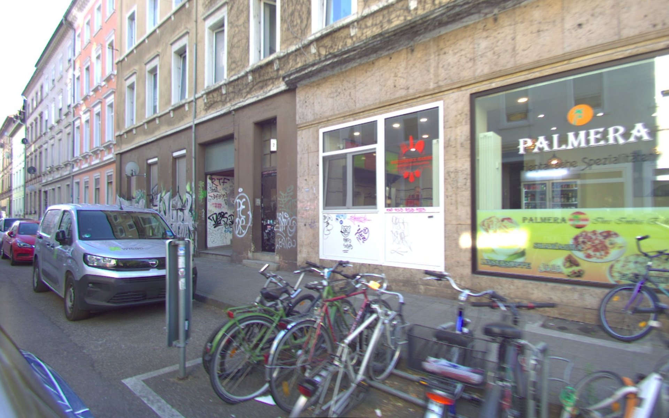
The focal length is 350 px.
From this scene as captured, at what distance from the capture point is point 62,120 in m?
25.5

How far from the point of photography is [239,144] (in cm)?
993

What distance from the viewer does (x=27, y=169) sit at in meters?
36.8

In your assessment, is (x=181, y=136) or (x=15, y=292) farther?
(x=181, y=136)

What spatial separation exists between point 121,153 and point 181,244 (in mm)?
13209

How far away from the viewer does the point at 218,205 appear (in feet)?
39.6

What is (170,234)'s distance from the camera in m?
6.56

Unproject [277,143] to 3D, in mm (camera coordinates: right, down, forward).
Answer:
(-1320, -1573, 8789)

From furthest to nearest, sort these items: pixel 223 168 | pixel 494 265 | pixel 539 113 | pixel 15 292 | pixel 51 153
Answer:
pixel 51 153
pixel 223 168
pixel 15 292
pixel 539 113
pixel 494 265

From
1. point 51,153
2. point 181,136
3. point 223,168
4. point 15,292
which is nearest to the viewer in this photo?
point 15,292

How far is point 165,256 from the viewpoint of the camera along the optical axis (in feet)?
18.0

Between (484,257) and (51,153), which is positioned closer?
(484,257)

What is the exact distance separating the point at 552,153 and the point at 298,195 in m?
6.45

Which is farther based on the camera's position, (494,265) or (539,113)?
(539,113)

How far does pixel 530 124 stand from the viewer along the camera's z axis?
23.0 ft

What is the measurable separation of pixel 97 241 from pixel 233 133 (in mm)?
5433

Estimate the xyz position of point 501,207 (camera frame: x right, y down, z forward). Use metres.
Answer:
(2.74, -0.01, 5.52)

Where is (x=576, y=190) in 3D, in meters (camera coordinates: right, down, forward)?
(5.77, -0.40, 8.12)

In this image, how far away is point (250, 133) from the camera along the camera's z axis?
9561mm

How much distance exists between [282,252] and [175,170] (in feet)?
22.7

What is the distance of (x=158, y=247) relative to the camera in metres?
5.65

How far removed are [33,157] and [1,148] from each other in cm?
2747

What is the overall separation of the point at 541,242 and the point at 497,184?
1054 mm
